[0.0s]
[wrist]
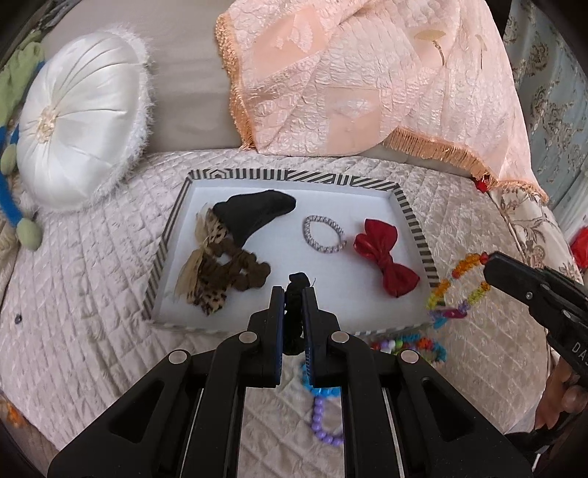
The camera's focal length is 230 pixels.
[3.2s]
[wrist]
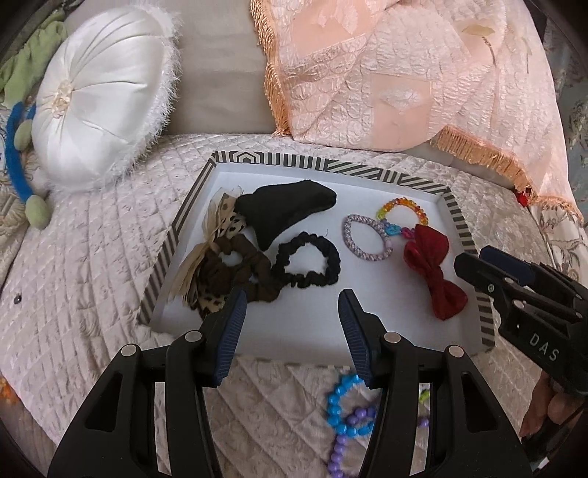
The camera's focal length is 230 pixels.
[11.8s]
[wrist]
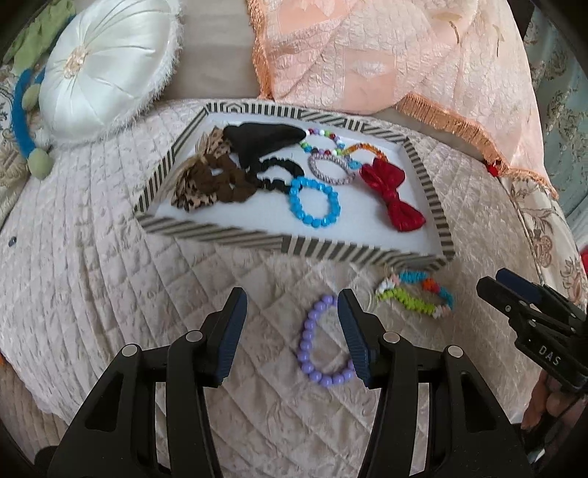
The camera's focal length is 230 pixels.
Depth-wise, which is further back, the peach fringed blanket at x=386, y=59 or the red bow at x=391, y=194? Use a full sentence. Of the peach fringed blanket at x=386, y=59 and the red bow at x=391, y=194, the one with the larger depth is the peach fringed blanket.
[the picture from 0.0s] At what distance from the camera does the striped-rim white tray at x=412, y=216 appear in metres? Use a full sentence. Measured from the camera, the striped-rim white tray at x=412, y=216 is 0.273 m away.
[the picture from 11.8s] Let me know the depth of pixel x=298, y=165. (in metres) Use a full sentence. The camera depth at pixel x=298, y=165 is 0.245 m.
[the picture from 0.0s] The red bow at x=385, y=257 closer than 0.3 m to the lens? Yes.
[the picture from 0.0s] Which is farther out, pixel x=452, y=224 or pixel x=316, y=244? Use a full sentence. Comparing how far pixel x=452, y=224 and pixel x=316, y=244 are from the camera, the farther is pixel x=452, y=224.
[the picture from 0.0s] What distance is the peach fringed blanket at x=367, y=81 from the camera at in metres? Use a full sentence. From where the picture was taken, the peach fringed blanket at x=367, y=81 is about 0.288 m away.
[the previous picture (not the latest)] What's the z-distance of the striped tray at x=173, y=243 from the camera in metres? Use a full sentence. In camera coordinates, the striped tray at x=173, y=243 has a depth of 0.186 m.
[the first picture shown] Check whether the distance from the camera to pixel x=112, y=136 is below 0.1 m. No.
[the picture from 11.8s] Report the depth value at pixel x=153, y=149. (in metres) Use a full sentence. The z-distance from the camera to pixel x=153, y=149 is 0.259 m.
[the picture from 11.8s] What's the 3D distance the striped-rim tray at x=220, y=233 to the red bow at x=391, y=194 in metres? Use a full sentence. As the crow flies, the striped-rim tray at x=220, y=233 to the red bow at x=391, y=194 is 0.181 m.
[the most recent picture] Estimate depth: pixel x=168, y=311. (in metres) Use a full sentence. Along the camera's viewing axis, pixel x=168, y=311 is 0.156 m out.
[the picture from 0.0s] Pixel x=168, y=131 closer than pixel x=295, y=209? No.
